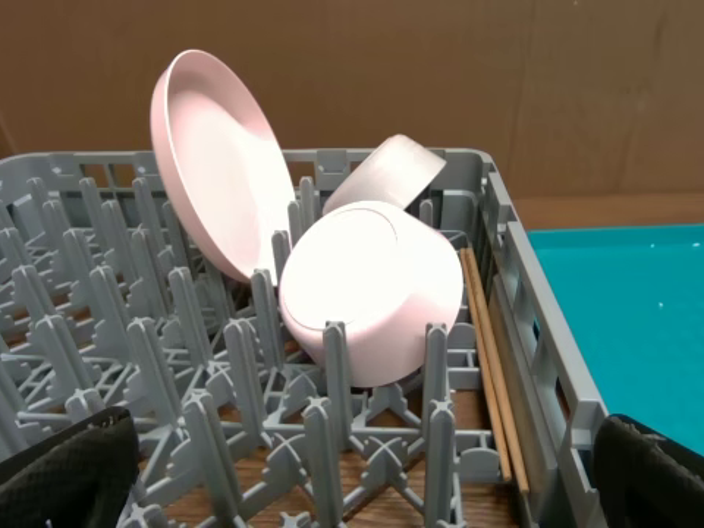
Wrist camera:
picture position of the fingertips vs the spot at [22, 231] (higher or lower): Lower.
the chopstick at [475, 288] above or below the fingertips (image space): Above.
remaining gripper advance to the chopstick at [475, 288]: 26.6 cm.
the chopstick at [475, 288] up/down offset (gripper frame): Down by 11.3 cm.
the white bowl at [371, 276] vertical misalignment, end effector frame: Down by 5.0 cm.
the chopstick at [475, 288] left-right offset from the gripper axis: Right by 8.6 cm.
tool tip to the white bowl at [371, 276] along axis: 16.4 cm.
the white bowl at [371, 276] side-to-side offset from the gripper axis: Right by 0.2 cm.
